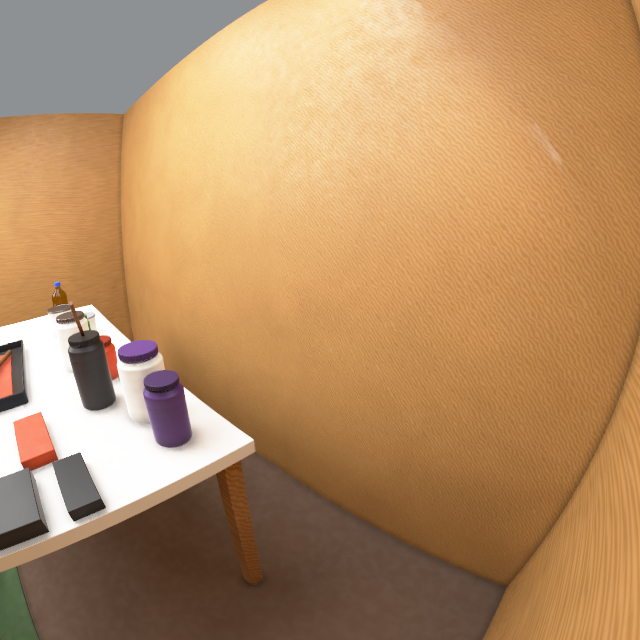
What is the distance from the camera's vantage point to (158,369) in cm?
77.7

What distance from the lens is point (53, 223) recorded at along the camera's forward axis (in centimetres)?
208.7

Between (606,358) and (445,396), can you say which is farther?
(445,396)

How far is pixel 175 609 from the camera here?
807 mm

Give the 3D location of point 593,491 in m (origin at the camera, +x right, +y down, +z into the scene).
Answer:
(0.664, 0.416, 0.532)

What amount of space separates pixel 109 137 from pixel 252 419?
8.922 feet

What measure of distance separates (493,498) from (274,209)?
1.326 metres

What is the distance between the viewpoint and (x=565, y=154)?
0.571m

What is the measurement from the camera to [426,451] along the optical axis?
1.030 metres

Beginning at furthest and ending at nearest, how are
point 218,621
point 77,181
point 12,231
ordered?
point 77,181 → point 12,231 → point 218,621

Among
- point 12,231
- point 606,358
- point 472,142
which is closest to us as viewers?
point 606,358

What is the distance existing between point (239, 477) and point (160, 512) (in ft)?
2.848

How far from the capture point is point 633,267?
523mm

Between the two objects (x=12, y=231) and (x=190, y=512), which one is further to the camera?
(x=12, y=231)

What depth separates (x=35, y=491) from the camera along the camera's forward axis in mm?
443

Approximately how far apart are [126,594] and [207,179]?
1921 millimetres

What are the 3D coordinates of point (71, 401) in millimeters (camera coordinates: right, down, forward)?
(-790, 259, 824)

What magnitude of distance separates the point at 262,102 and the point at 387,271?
2.935 ft

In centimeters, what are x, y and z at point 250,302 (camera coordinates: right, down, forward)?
(-31.5, -7.9, 147.7)

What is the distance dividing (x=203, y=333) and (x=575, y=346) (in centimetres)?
178.2

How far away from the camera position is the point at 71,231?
7.335 ft

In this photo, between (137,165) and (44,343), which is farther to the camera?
(137,165)

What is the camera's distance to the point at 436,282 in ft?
2.929
